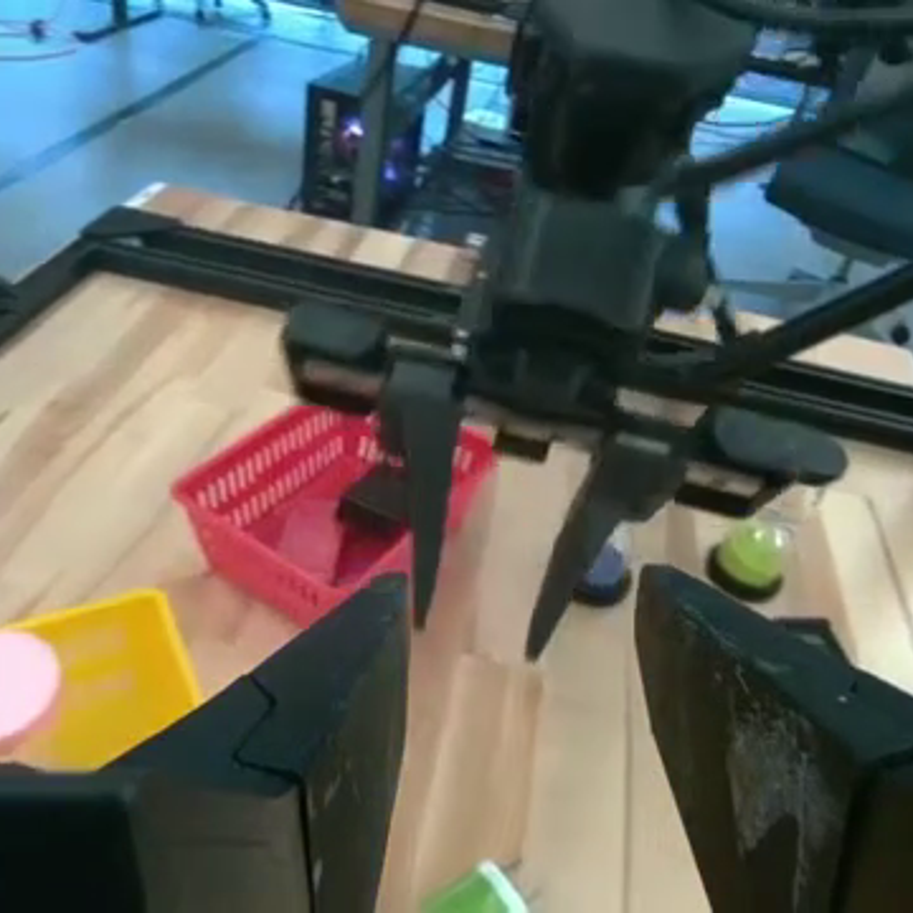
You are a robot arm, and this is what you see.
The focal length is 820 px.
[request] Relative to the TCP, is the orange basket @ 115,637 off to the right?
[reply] no
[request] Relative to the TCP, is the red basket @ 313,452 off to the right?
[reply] no
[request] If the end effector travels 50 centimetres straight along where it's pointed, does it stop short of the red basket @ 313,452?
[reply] no
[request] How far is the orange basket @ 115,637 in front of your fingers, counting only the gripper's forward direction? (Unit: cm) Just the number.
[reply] 21
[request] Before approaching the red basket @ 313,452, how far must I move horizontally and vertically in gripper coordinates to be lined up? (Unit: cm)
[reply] 10 to the left / 11 down
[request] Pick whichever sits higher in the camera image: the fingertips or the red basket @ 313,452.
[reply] the red basket @ 313,452
